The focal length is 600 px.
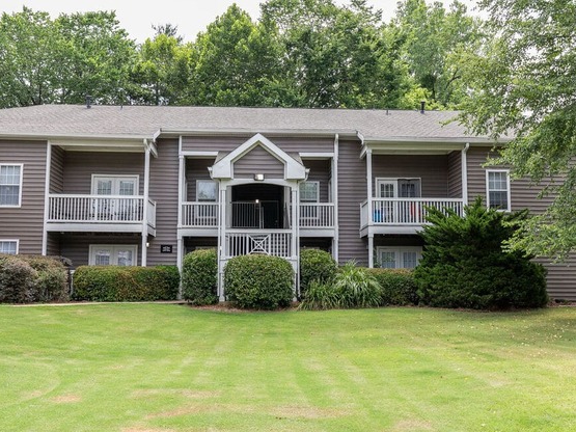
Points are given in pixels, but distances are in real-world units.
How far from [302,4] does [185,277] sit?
1207 inches

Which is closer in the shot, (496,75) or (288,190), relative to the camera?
(496,75)

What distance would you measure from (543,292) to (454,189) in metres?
5.41

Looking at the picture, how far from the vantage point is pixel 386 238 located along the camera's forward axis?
21.3m

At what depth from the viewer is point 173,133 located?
68.0 feet

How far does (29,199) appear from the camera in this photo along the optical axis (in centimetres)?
1967

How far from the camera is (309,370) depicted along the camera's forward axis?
8.52 m

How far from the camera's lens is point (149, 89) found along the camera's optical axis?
131ft

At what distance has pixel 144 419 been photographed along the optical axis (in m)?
5.75

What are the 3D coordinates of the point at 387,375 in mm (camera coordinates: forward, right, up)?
(7986, 1316, -2107)

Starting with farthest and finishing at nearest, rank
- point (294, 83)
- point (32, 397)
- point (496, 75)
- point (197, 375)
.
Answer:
1. point (294, 83)
2. point (496, 75)
3. point (197, 375)
4. point (32, 397)

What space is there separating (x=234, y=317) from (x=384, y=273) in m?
5.01

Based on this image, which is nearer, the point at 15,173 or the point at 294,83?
the point at 15,173

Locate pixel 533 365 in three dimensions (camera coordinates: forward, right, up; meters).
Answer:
(8.60, 3.48, -2.11)

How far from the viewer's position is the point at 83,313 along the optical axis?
1455 centimetres

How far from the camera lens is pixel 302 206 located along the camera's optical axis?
67.1ft

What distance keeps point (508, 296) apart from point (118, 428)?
43.3 ft

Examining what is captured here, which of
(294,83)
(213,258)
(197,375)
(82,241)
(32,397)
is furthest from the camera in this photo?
(294,83)

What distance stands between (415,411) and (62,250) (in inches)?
681

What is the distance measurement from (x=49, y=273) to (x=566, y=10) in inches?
576

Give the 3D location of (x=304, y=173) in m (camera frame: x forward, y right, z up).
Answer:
(18.16, 0.50, 1.27)

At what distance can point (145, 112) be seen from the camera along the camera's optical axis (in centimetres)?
2424

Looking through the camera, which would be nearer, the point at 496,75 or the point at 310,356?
the point at 310,356
